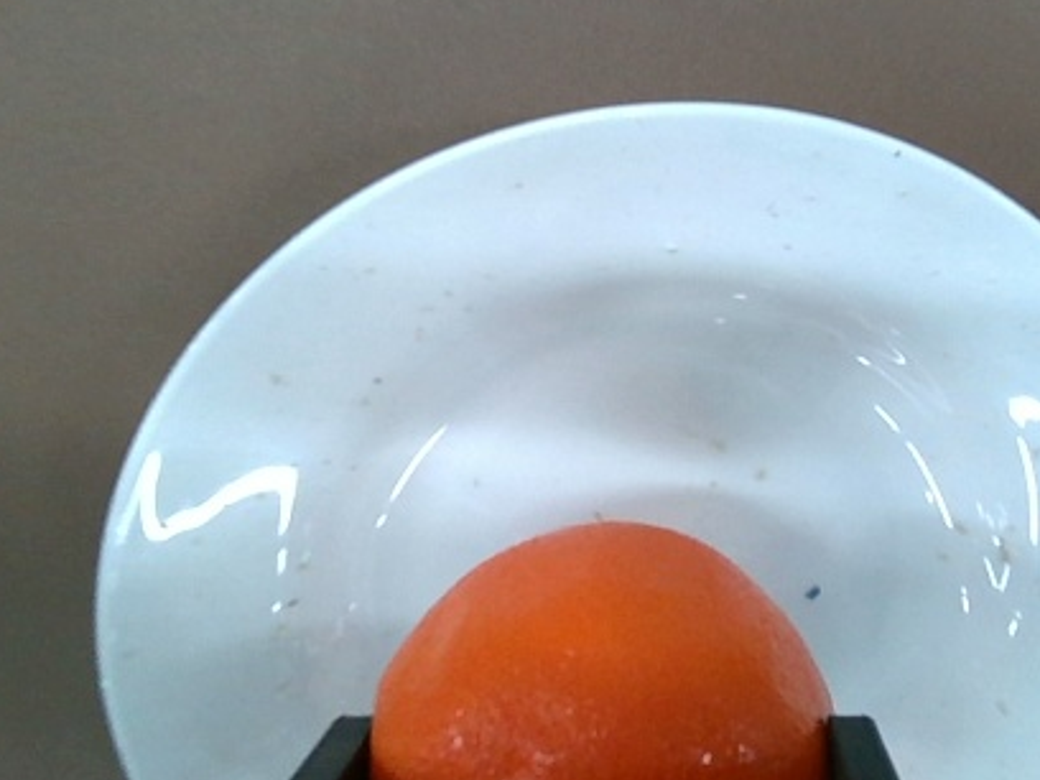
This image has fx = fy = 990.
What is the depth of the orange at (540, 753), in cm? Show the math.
Physical size ≈ 6.5 cm
Opposite edges: (373, 753), (824, 753)
Size in pixels = 824 - 373 = 451 px
Distance from the camera = focal length · physical size / size in pixels = 990 · 6.5 / 451 = 14.3 cm
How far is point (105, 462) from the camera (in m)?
0.215
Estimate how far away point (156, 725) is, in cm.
20.1
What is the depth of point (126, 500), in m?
0.184
